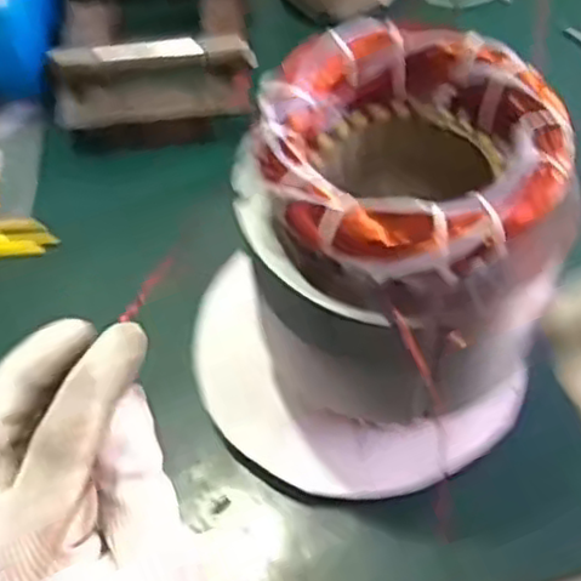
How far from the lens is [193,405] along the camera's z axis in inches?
18.52

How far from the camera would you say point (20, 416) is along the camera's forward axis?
266mm

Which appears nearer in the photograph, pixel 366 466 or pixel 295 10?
pixel 366 466

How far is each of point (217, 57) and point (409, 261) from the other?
32.6 centimetres

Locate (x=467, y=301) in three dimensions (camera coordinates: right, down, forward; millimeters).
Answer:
(79, 5, 357)

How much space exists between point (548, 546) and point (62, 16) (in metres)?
0.518

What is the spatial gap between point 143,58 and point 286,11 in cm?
16.3

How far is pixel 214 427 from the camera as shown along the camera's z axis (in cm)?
46.8

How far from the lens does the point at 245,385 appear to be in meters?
0.478

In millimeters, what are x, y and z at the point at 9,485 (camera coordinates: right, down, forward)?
(-86, 60, 260)

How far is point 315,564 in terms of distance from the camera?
43.9cm

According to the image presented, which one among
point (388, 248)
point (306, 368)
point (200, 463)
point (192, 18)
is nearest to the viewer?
point (388, 248)

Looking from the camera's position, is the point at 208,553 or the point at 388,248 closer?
the point at 388,248

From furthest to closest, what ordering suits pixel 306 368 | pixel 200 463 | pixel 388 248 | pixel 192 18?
1. pixel 192 18
2. pixel 200 463
3. pixel 306 368
4. pixel 388 248

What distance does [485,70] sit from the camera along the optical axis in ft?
1.215

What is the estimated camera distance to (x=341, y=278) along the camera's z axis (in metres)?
0.361

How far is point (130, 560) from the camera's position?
0.267 metres

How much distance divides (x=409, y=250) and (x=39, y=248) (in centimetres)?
31.9

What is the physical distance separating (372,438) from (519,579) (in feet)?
0.363

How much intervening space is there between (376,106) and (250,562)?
25.0 centimetres

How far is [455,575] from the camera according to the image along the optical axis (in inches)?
17.22

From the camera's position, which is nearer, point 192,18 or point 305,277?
point 305,277

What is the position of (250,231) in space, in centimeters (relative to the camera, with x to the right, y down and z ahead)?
(-1.7, -2.6, 36.9)
